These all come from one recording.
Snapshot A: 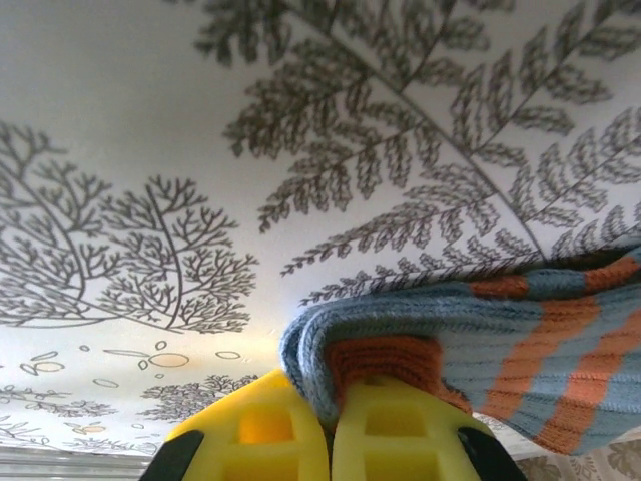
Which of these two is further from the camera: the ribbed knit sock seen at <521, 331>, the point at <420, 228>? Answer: The ribbed knit sock seen at <521, 331>
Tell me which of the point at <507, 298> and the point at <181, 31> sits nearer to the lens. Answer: The point at <181, 31>
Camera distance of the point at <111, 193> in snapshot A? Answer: 47 mm
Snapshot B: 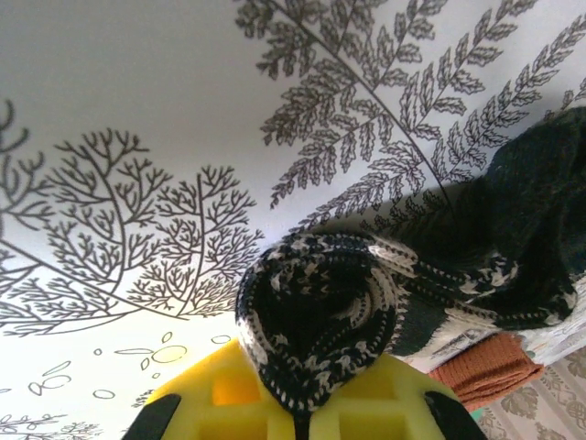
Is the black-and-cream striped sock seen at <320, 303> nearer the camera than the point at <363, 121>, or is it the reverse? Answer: The point at <363, 121>
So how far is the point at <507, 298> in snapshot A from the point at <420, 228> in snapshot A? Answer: 31 mm
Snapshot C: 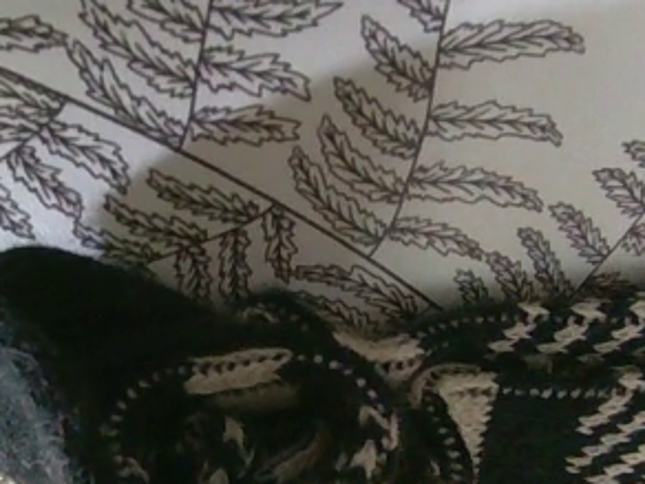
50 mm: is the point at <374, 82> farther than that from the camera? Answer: Yes
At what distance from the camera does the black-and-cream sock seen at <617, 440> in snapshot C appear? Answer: 106 mm
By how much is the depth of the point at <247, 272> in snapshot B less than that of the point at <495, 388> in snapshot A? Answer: 27 mm
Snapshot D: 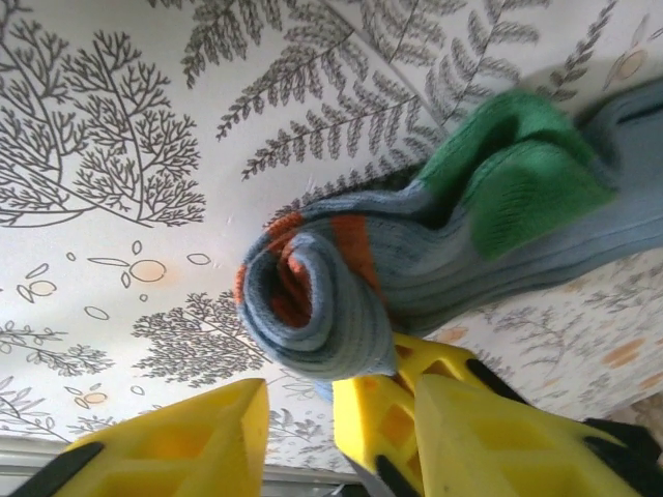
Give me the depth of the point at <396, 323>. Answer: 149 mm
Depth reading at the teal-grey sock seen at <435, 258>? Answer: 121 mm
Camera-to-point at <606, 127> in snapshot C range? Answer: 90 mm
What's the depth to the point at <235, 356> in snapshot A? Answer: 96 mm
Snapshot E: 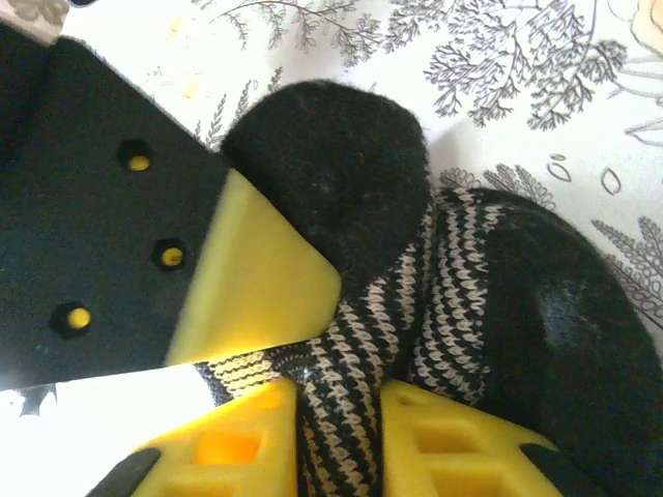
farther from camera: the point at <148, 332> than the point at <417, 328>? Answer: No
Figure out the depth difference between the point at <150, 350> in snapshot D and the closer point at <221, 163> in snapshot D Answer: 44 mm
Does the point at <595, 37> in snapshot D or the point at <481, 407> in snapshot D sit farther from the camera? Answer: The point at <595, 37> in snapshot D
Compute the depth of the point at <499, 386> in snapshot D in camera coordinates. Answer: 132 mm
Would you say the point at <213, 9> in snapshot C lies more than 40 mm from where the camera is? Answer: Yes
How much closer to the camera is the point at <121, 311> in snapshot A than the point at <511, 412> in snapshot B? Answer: 576 mm
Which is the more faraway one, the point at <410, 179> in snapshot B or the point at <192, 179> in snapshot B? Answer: The point at <410, 179> in snapshot B
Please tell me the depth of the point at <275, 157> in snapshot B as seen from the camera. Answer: 60 mm
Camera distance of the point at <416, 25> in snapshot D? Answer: 84 mm
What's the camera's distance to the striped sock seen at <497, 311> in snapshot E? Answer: 76 mm
